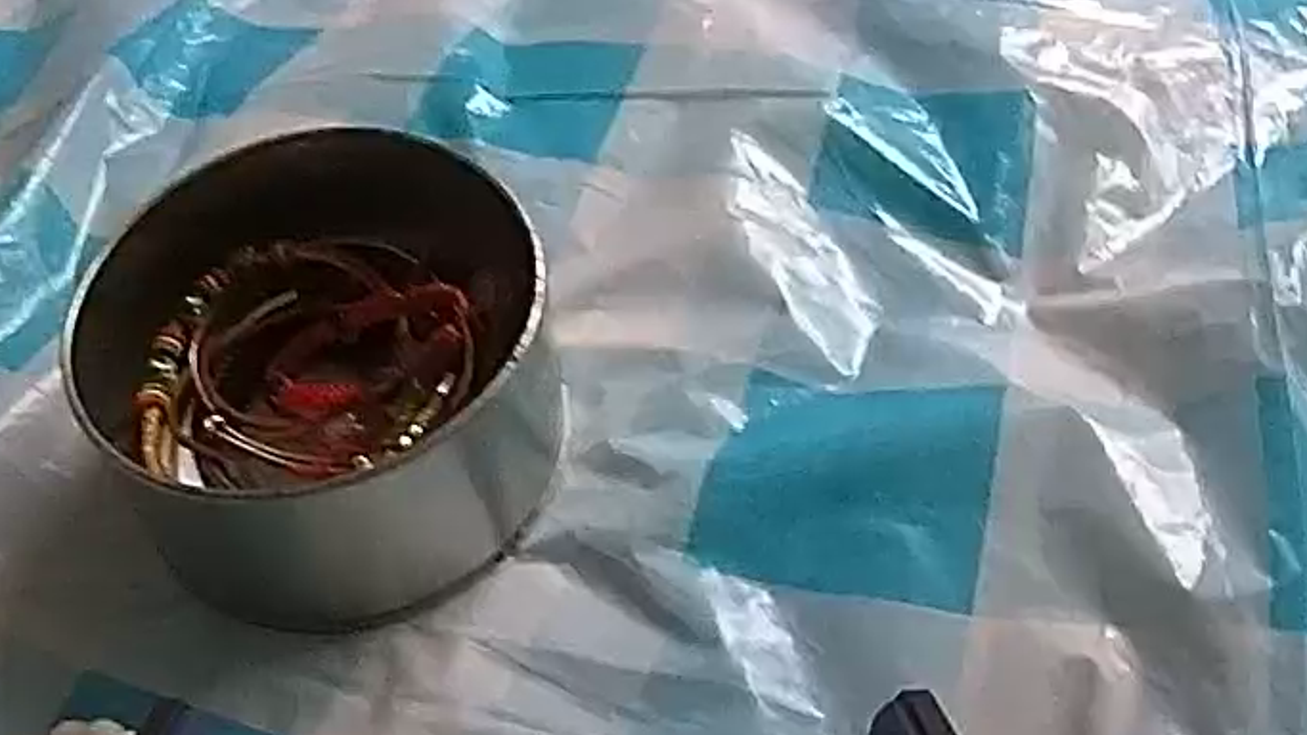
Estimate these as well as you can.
Query: Suppose the picture is rotated 270 degrees counterclockwise. Is the round metal bowl near (x=362, y=546) then in the top or bottom half?
Result: Top.
Query: Suppose you stand behind the camera facing the same way. Which shoulder, right or left, is the round metal bowl near (x=362, y=546) farther from?
Result: Right.
